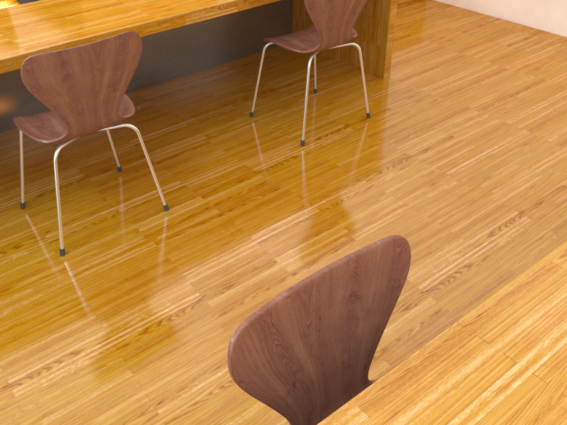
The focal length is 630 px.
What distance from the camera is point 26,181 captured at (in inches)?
97.7

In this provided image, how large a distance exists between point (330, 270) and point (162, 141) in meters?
1.89

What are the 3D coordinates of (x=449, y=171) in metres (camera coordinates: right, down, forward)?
(0.66, -0.16, 2.56)

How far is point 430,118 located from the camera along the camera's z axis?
2.94 m

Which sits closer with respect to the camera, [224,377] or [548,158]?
[224,377]

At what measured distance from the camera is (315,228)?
2.24m

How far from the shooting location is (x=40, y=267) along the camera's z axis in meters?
2.06

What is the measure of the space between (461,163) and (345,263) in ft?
5.68

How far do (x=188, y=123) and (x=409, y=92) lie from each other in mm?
1120

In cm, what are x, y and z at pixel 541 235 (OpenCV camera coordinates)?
(88, 8, 222)

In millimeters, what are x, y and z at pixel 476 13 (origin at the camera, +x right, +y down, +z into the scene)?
(1269, -1316, 4177)

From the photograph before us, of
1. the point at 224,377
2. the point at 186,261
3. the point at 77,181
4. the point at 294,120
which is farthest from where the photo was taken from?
the point at 294,120

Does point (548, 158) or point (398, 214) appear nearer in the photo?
point (398, 214)

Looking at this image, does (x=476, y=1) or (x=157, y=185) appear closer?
(x=157, y=185)

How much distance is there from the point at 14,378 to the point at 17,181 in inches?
40.7

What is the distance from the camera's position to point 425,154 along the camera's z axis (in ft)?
8.75

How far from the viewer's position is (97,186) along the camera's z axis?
2.46 m

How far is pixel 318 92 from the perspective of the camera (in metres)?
3.17

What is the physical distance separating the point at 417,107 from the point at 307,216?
1.05 metres

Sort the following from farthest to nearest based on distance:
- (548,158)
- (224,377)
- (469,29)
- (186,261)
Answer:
1. (469,29)
2. (548,158)
3. (186,261)
4. (224,377)

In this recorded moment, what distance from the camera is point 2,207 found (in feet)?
7.66

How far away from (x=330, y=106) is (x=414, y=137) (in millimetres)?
468

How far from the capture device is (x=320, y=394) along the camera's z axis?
3.58 feet
